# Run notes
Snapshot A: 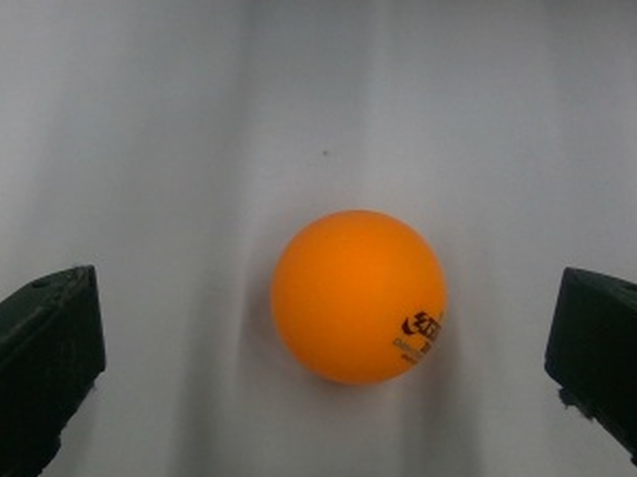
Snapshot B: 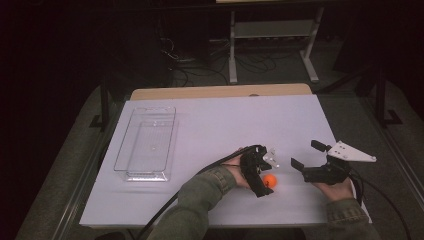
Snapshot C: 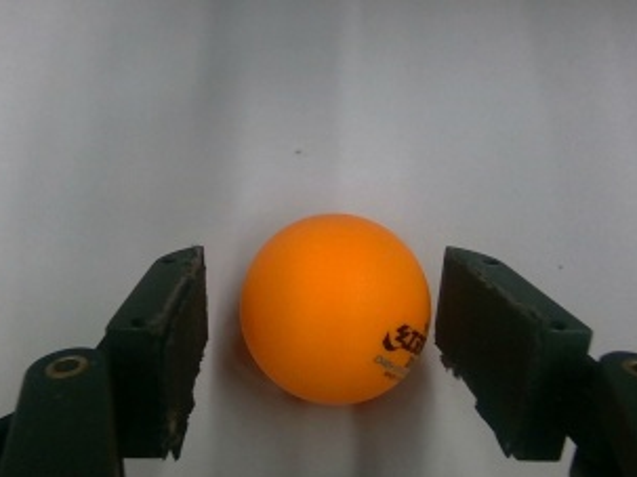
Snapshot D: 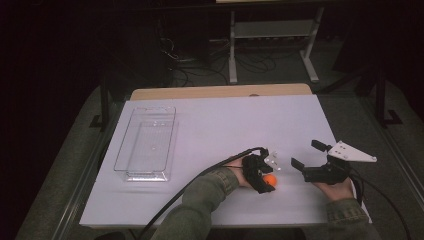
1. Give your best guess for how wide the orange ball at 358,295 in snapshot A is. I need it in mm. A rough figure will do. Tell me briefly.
Around 37 mm across.
